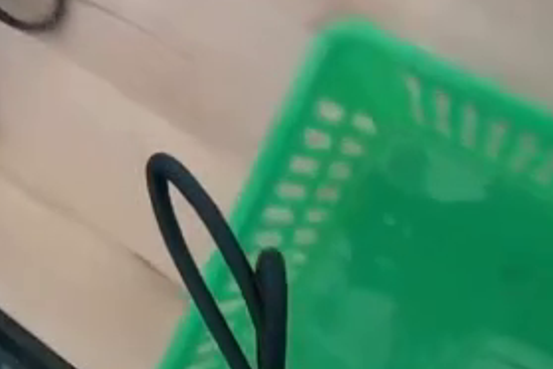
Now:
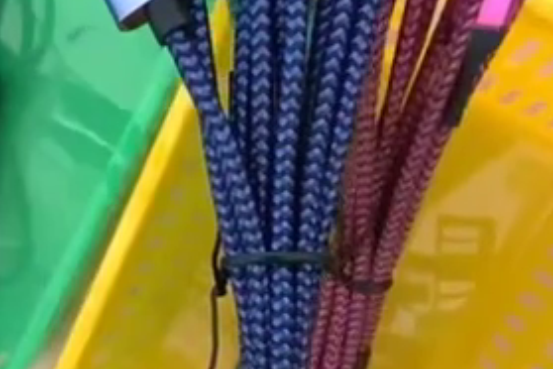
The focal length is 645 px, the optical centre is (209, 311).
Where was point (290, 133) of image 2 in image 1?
moved
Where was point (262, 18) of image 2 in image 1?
moved
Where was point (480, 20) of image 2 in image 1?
out of view
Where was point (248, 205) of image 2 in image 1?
moved
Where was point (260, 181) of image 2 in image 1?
moved
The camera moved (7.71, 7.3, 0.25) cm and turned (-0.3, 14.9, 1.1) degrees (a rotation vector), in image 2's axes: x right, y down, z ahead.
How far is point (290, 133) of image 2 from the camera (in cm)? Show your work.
In image 1: it moved, so can't triangulate
Depth ≈ 9.6 cm
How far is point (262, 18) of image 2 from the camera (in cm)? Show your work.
In image 1: it moved, so can't triangulate
Depth ≈ 9.4 cm
